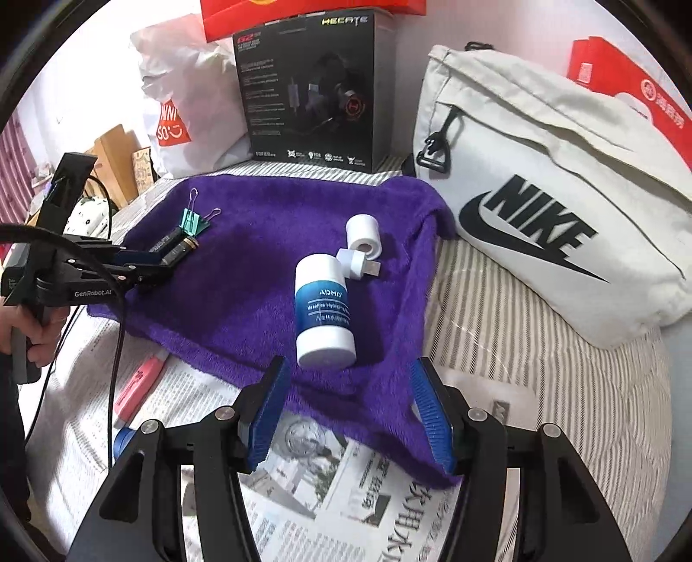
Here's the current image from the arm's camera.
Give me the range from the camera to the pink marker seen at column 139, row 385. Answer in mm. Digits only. 151
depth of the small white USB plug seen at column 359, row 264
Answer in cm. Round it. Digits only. 20
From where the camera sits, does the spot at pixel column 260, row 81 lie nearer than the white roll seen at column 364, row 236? No.
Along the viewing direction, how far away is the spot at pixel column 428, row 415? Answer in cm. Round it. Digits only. 8
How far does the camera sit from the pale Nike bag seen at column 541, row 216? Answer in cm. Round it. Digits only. 16
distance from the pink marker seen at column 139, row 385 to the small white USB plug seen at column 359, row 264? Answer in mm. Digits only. 205
